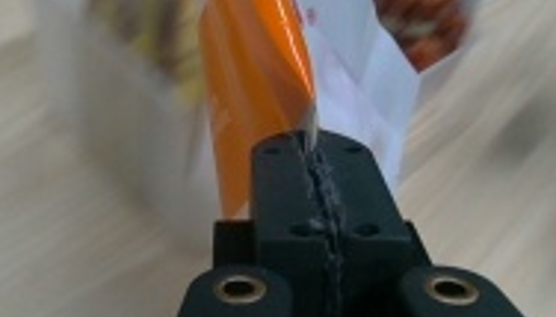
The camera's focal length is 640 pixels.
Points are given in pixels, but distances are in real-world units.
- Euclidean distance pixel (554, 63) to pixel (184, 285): 0.331 m
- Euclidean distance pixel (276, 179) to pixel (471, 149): 0.310 m
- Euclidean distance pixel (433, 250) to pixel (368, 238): 0.254 m
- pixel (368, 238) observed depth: 0.082 m
